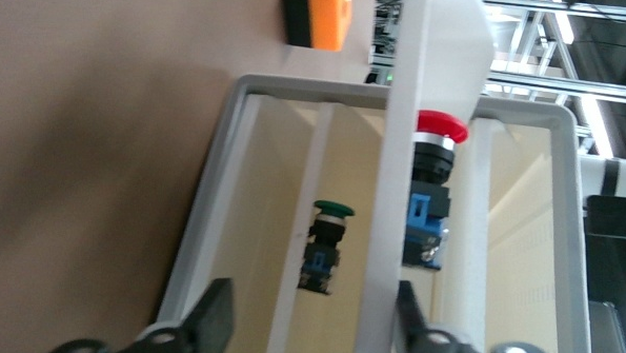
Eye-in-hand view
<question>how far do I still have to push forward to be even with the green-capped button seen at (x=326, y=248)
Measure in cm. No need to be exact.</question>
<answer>18</answer>
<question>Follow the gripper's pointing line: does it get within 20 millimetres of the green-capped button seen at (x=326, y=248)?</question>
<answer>No</answer>
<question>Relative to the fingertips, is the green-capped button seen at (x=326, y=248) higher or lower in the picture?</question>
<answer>Higher</answer>
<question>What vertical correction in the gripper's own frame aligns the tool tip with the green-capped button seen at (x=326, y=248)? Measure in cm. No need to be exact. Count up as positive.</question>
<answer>-3</answer>
